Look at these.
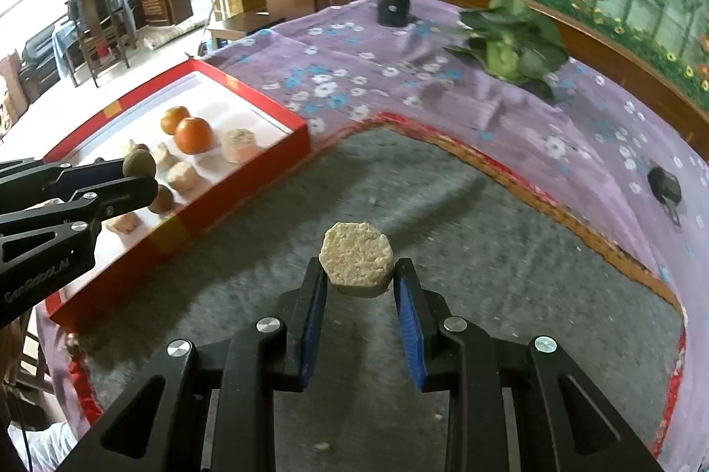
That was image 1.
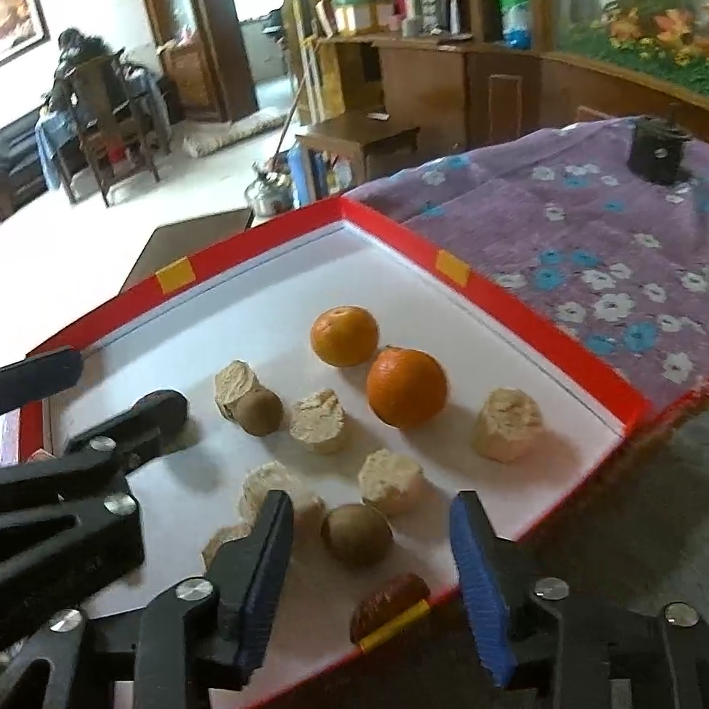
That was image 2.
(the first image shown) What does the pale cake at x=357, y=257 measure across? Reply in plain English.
The estimated width of the pale cake at x=357, y=257 is 2.8cm.
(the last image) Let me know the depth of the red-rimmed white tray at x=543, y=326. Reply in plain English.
The depth of the red-rimmed white tray at x=543, y=326 is 20.4cm.
